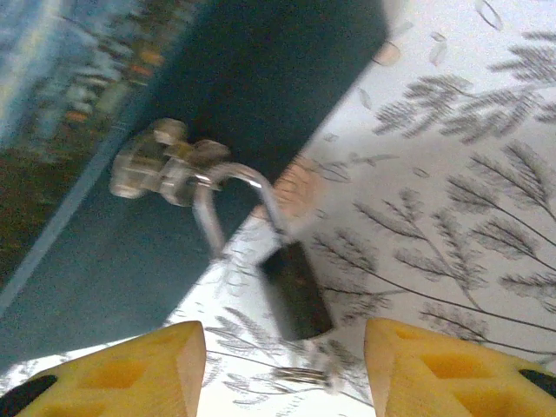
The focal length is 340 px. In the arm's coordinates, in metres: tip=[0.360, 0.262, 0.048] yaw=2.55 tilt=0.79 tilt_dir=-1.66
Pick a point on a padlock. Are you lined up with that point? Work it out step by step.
Padlock: at (295, 300)
Spot straight below the gripper: (296, 333)
Error right in the image ≈ 0.001 m
Error up in the image ≈ 0.009 m
Image right, in the arm's axes = (cos(yaw), sin(yaw)) = (cos(2.55), sin(2.55)) = (-0.830, 0.558)
Image up, in the arm's axes = (-sin(yaw), cos(yaw)) = (-0.558, -0.830)
Move = error right × image right + error up × image up = 0.001 × (-0.830, 0.558) + 0.009 × (-0.558, -0.830) = (-0.006, -0.007) m
New position = tip + move = (0.360, 0.262) + (-0.006, -0.007) = (0.354, 0.255) m
Length of the move = √((-0.006)² + (-0.007)²) = 0.009 m
Lined up (within 0.02 m)? 0.009 < 0.02, so yes
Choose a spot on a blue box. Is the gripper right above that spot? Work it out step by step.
Blue box: at (261, 78)
Spot straight below the gripper: (296, 333)
Error right in the image ≈ 0.003 m
Error up in the image ≈ 0.068 m
Image right, in the arm's axes = (cos(yaw), sin(yaw)) = (cos(2.55), sin(2.55)) = (-0.830, 0.558)
Image up, in the arm's axes = (-sin(yaw), cos(yaw)) = (-0.558, -0.830)
Move = error right × image right + error up × image up = 0.003 × (-0.830, 0.558) + 0.068 × (-0.558, -0.830) = (-0.040, -0.055) m
New position = tip + move = (0.360, 0.262) + (-0.040, -0.055) = (0.320, 0.207) m
Length of the move = √((-0.040)² + (-0.055)²) = 0.068 m
Lined up (within 0.02 m)? 0.068 ≥ 0.02, so no
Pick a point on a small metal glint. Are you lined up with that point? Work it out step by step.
Small metal glint: at (304, 375)
Spot straight below the gripper: (296, 333)
Error right in the image ≈ -0.009 m (measured in the arm's xy plane; from this camera angle, the point appears right of the landing spot)
Error up in the image ≈ -0.018 m
Image right, in the arm's axes = (cos(yaw), sin(yaw)) = (cos(2.55), sin(2.55)) = (-0.830, 0.558)
Image up, in the arm's axes = (-sin(yaw), cos(yaw)) = (-0.558, -0.830)
Move = error right × image right + error up × image up = -0.009 × (-0.830, 0.558) + (-0.018) × (-0.558, -0.830) = (0.018, 0.010) m
New position = tip + move = (0.360, 0.262) + (0.018, 0.010) = (0.378, 0.272) m
Length of the move = √(0.018² + 0.010²) = 0.021 m
Lined up (within 0.02 m)? 0.021 ≥ 0.02, so no
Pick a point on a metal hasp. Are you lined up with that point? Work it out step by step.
Metal hasp: at (161, 165)
Spot straight below the gripper: (296, 333)
Error right in the image ≈ -0.018 m
Error up in the image ≈ 0.042 m
Image right, in the arm's axes = (cos(yaw), sin(yaw)) = (cos(2.55), sin(2.55)) = (-0.830, 0.558)
Image up, in the arm's axes = (-sin(yaw), cos(yaw)) = (-0.558, -0.830)
Move = error right × image right + error up × image up = -0.018 × (-0.830, 0.558) + 0.042 × (-0.558, -0.830) = (-0.008, -0.045) m
New position = tip + move = (0.360, 0.262) + (-0.008, -0.045) = (0.352, 0.217) m
Length of the move = √((-0.008)² + (-0.045)²) = 0.046 m
Lined up (within 0.02 m)? 0.046 ≥ 0.02, so no
